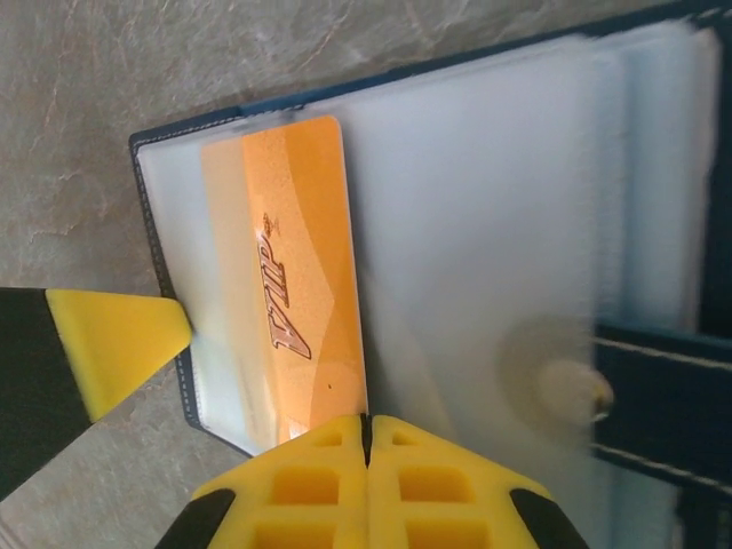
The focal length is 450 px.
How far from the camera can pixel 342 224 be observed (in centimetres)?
8.8

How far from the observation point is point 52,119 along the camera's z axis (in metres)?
0.188

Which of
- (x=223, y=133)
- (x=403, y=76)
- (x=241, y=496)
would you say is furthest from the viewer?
(x=223, y=133)

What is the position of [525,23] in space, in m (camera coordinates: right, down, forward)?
(0.025, -0.040, 0.072)

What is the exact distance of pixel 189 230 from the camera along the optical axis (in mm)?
130

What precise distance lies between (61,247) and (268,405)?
0.525 feet

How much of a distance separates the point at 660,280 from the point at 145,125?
150 millimetres

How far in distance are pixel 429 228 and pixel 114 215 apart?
14.2 centimetres

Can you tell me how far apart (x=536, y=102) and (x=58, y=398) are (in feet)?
0.403

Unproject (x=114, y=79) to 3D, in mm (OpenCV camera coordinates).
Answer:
(-87, -65, 151)

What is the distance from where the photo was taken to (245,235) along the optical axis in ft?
0.357

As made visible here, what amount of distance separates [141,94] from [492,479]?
149 millimetres

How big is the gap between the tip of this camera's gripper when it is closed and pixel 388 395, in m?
0.010

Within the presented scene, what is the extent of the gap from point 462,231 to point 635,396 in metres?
0.037

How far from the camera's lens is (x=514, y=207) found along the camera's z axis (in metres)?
0.073

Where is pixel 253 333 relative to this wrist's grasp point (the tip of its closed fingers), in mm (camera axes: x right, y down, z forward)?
(-31, -19, 22)

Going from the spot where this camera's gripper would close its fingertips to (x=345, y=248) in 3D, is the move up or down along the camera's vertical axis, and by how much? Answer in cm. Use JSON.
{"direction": "up", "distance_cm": 4.0}

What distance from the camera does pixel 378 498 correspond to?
0.198 ft

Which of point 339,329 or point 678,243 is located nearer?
point 678,243

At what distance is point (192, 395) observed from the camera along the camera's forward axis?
157 millimetres

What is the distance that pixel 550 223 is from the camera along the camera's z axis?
2.77 inches

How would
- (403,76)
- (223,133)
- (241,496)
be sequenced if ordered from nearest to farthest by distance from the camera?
(241,496) → (403,76) → (223,133)

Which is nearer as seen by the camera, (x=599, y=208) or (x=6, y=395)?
(x=599, y=208)

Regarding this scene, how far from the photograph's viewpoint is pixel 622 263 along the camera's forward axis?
0.067m

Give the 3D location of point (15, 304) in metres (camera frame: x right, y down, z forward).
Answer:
(-0.086, 0.008, 0.107)

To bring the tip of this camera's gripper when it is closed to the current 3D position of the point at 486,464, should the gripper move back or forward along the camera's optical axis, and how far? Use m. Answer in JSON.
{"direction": "back", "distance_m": 0.024}

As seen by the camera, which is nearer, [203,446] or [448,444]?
[448,444]
